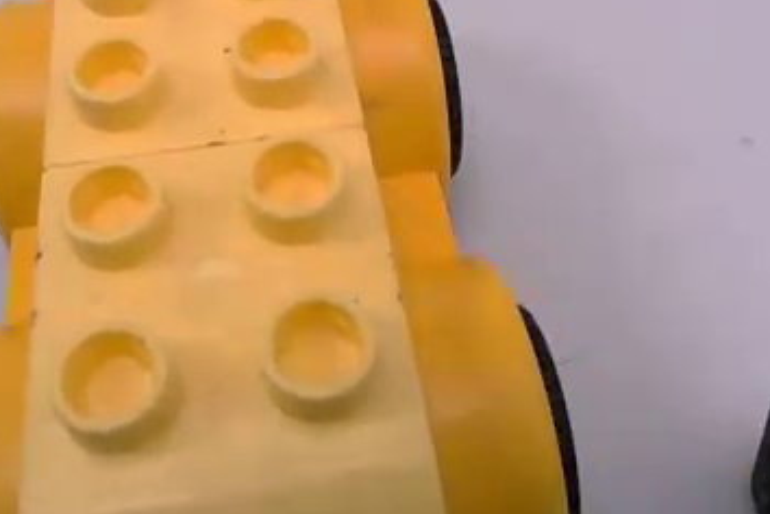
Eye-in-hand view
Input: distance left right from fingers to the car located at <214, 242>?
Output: 0.011 metres left
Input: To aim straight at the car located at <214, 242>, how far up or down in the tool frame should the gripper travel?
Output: 0.032 metres up
